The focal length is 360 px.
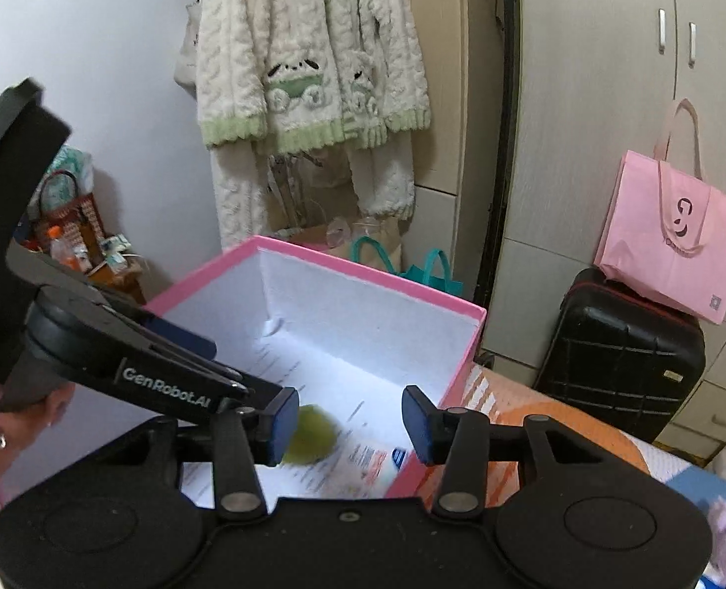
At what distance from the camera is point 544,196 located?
2.531ft

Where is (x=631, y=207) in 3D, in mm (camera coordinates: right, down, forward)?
(532, -179, 574)

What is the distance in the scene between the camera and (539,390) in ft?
2.544

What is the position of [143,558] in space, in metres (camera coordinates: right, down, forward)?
(-0.031, 0.037, 0.036)

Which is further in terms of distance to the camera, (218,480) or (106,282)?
(106,282)

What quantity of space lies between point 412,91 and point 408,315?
0.733 metres

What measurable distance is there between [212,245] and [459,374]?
54.06 inches

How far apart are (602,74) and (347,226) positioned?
0.799m

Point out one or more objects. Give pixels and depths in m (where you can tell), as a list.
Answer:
- pink bag [670,248]
- cream cardigan [313,60]: 0.632 m
- black suitcase [621,352]: 0.601 m

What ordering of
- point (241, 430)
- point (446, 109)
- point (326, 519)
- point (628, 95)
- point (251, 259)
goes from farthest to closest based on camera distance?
point (446, 109) → point (628, 95) → point (251, 259) → point (241, 430) → point (326, 519)

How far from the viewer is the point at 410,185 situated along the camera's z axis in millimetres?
1065

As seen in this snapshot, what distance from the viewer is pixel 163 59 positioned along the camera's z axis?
91.5 centimetres

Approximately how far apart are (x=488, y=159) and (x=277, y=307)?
3.041ft

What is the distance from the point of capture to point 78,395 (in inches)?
7.50

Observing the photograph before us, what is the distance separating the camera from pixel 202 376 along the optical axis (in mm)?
127

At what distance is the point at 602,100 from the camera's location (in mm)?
576

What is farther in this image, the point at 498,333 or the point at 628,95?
the point at 498,333

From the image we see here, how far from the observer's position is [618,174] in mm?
614
